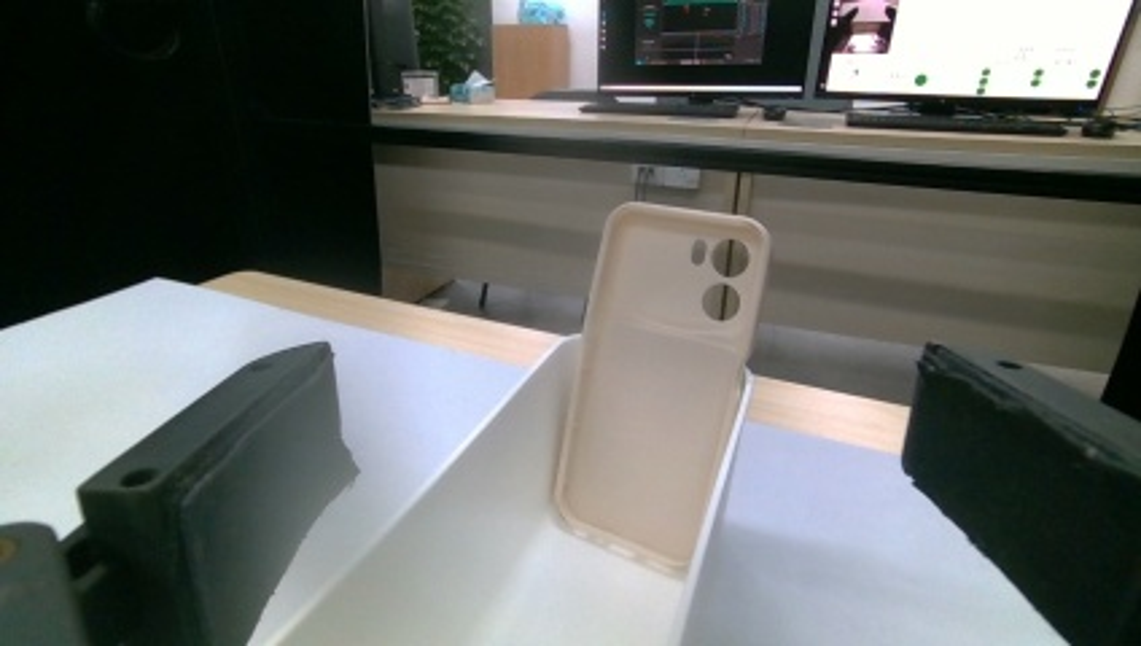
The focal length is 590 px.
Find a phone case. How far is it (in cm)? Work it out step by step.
Pixel: (682, 259)
Endpoints: (627, 550), (692, 212)
Size in the image = √((692 - 627)² + (550 - 212)²) = 344 px
Actual size ≈ 17.0 cm
Depth = focal length · actual size / size in the image = 590 · 17.0 / 344 = 29.2 cm
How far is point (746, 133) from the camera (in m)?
1.321
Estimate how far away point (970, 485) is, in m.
0.080
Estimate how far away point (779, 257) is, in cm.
145.8
